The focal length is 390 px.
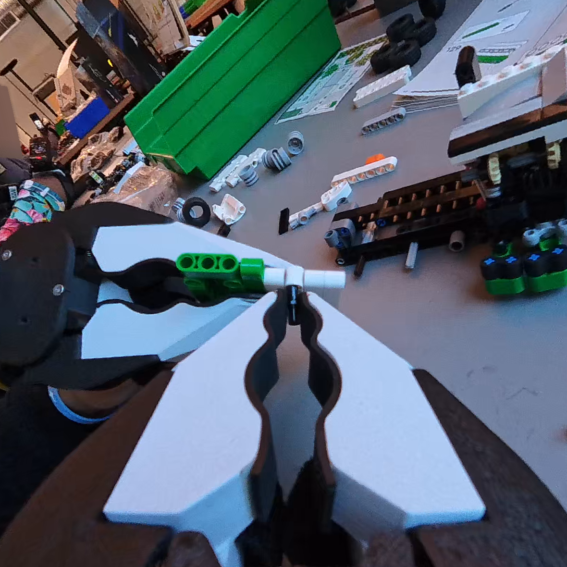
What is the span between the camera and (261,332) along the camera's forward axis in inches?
4.28

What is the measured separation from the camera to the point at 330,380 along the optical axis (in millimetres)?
94

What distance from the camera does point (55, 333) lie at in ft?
0.59

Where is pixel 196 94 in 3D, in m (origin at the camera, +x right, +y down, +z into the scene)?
(-0.103, -0.218, 0.500)

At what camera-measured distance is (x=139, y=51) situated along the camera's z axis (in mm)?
1356

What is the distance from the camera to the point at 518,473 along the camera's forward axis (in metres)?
0.07

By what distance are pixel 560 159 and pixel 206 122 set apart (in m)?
0.45

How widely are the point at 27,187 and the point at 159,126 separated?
1.962ft

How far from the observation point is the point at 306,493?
0.16m

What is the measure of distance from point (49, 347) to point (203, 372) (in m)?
0.12

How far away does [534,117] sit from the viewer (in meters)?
0.14

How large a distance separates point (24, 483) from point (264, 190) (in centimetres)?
34.0

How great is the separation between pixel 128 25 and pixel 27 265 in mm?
1405

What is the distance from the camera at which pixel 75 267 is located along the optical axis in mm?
193

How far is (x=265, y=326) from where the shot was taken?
0.371ft

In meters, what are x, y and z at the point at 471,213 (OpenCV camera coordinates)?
(0.100, -0.035, 0.209)

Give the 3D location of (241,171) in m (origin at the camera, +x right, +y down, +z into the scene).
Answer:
(-0.045, -0.116, 0.444)
